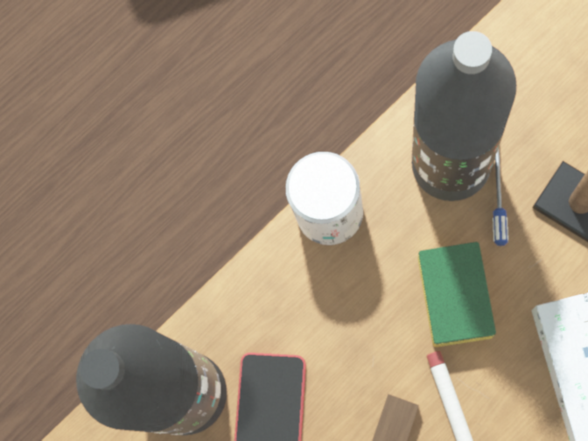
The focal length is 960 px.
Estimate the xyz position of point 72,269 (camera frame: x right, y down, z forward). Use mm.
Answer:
(-473, 105, 2070)

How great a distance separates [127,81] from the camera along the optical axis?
215.9cm

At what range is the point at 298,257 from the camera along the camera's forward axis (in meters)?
1.057

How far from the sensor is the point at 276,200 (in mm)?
2059

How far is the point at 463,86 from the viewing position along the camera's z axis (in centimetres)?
79.1

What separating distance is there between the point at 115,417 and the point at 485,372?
410mm

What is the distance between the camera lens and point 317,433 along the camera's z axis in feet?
3.316

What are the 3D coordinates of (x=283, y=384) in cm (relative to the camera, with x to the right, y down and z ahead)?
(-1.1, 17.3, 101.8)

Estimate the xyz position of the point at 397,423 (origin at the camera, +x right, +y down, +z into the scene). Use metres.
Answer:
(0.106, 0.208, 0.986)

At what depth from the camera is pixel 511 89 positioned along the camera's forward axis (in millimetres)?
824

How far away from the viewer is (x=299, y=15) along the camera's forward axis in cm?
215.5

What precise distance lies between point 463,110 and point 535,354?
0.324 m

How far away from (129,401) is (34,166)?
1.457 meters

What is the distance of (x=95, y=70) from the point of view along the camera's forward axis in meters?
2.174

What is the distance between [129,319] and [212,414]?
1.082m

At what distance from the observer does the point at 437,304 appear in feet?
3.264

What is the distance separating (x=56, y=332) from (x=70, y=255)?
16.6 cm
